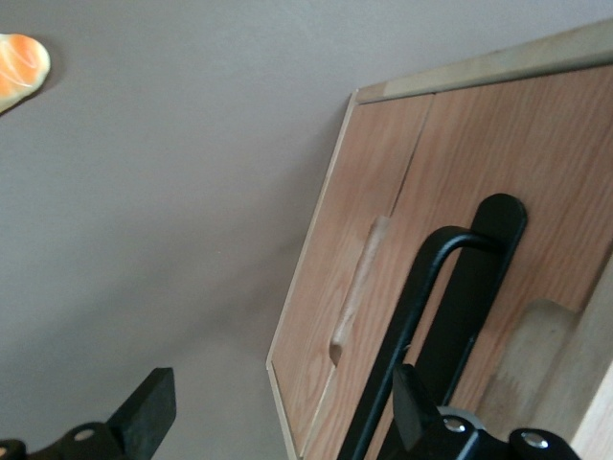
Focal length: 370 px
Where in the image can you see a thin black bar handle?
(421, 288)
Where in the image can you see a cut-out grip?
(359, 288)
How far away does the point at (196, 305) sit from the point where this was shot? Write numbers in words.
Forty centimetres
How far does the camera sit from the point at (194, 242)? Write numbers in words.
Thirty-eight centimetres
